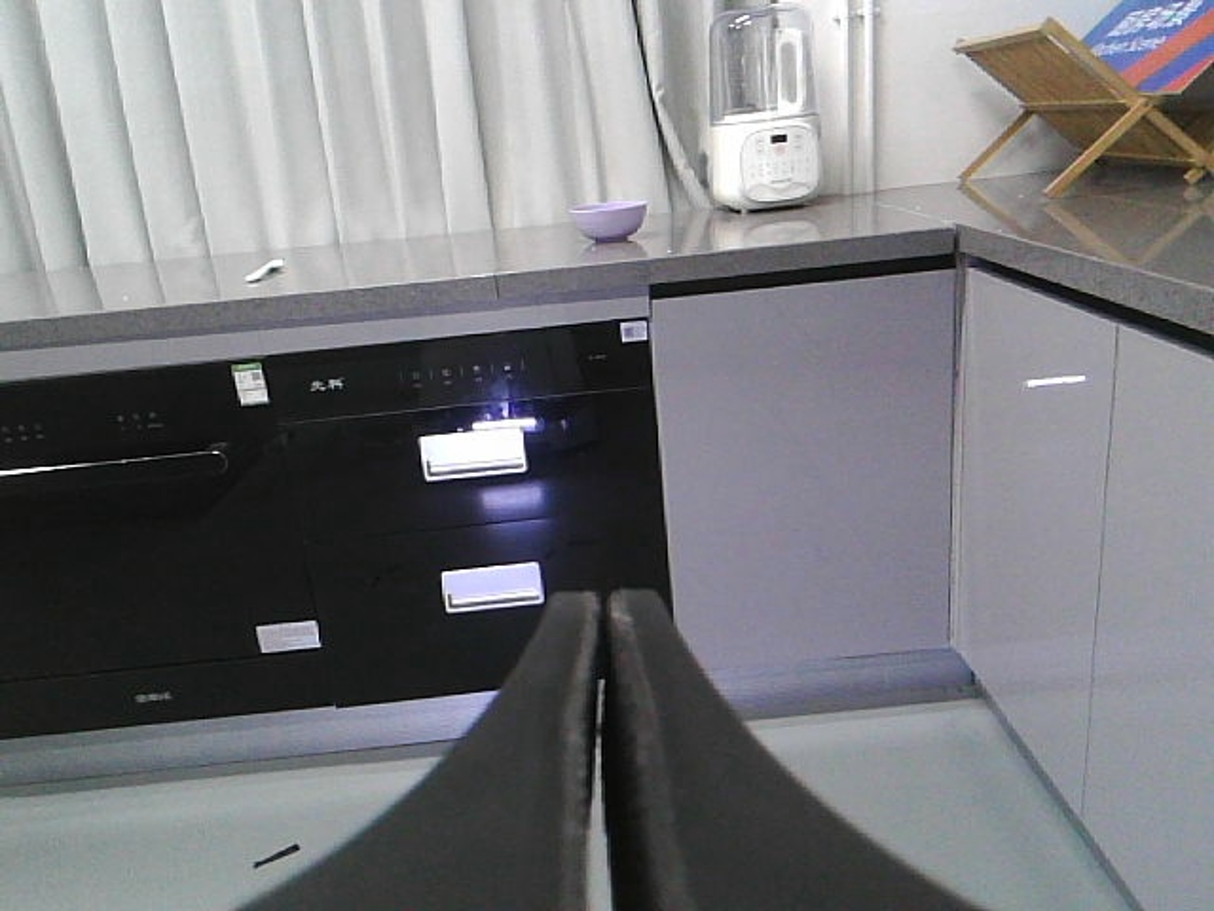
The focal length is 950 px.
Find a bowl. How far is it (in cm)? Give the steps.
Location: (613, 219)
Opposite edges: (573, 222), (642, 222)
Apparent size = 642 - 573 = 69 px
True size ≈ 11.5 cm
Depth = focal length × true size / apparent size = 950 × 11.5 / 69 = 158.3 cm
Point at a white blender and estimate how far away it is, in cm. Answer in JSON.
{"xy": [765, 150], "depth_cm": 178.2}
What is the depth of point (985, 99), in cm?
196.6
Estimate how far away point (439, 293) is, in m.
1.411
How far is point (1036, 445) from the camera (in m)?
1.233
